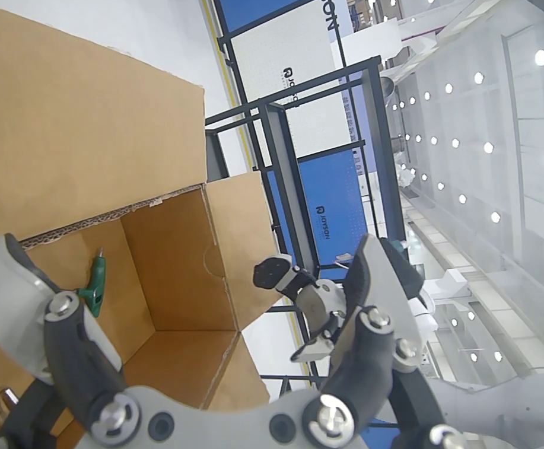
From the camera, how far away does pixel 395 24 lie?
4.429m

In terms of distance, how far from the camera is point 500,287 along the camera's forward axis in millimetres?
5096

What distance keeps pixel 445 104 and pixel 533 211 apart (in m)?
2.368

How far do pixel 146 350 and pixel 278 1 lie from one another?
322.5 cm

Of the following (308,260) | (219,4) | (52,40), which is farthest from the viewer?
(219,4)

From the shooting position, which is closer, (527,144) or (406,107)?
(527,144)

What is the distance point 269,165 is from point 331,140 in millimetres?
687

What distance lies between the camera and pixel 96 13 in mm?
1250

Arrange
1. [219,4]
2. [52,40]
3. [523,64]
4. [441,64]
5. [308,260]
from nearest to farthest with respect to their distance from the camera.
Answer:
[52,40], [308,260], [219,4], [523,64], [441,64]

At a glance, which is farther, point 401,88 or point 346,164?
point 401,88

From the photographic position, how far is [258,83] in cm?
292.5

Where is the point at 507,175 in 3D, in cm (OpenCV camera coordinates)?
(369.0, -77.4, 489.7)

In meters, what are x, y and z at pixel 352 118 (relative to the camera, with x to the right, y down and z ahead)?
(0.769, -1.023, 2.897)

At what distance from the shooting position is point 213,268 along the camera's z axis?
40.1 cm

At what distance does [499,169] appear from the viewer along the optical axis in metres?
5.002

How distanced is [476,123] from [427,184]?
1.378 meters

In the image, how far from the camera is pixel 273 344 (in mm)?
2846

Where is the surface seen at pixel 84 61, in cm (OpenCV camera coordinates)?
(-11.8, -10.4, 16.1)

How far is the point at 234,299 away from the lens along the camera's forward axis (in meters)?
0.414

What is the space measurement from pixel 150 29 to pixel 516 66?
5.206 metres

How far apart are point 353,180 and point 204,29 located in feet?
6.712

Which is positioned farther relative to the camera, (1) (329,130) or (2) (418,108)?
(2) (418,108)

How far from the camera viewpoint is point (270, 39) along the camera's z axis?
277.3 centimetres
